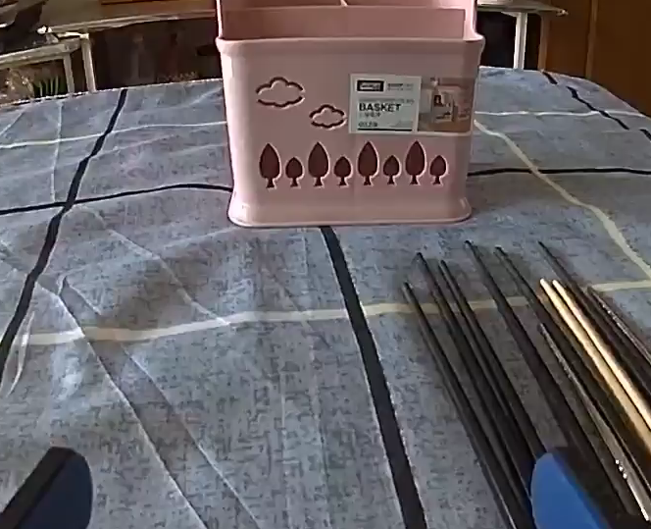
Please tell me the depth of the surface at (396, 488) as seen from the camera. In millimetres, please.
190 millimetres.
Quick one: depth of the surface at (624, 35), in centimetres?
146.7 centimetres.
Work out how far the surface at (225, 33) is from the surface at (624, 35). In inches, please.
60.6 inches.
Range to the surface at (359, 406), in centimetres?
22.3 centimetres.
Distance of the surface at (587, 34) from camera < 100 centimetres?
No.
